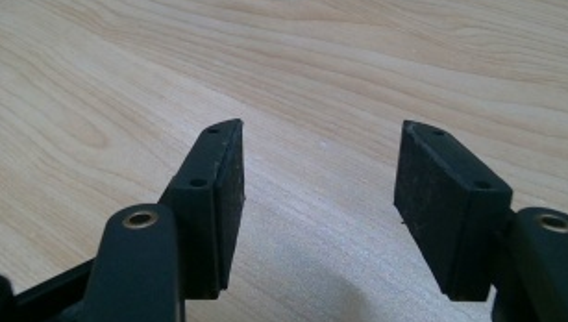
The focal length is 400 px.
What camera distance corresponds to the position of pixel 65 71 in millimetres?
183

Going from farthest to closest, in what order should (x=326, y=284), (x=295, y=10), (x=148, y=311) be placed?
(x=295, y=10), (x=326, y=284), (x=148, y=311)

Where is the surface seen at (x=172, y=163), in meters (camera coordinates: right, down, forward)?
(-0.042, 0.001, 0.154)

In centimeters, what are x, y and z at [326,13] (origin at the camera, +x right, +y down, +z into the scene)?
(2.3, -7.9, 21.2)

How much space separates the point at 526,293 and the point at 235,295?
8.4 cm

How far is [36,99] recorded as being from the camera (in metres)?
0.17

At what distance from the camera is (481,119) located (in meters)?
0.17

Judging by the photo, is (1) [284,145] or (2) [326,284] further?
(1) [284,145]

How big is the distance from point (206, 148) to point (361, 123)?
9.2 centimetres

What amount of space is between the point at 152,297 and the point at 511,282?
2.29 inches

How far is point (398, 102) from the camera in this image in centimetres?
17.4

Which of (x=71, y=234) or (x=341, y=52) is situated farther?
(x=341, y=52)

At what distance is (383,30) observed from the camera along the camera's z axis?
204mm

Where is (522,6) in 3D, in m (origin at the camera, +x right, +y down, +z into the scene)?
(0.135, -0.087, 0.220)

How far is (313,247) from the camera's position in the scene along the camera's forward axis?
0.14 metres

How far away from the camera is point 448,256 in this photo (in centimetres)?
7.9

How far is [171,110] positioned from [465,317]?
0.13 metres

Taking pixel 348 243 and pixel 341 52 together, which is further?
pixel 341 52

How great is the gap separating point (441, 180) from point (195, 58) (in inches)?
5.57

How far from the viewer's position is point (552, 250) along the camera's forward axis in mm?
61

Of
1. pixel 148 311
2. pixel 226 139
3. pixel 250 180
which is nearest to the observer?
pixel 148 311

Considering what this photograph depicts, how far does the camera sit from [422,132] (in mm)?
95
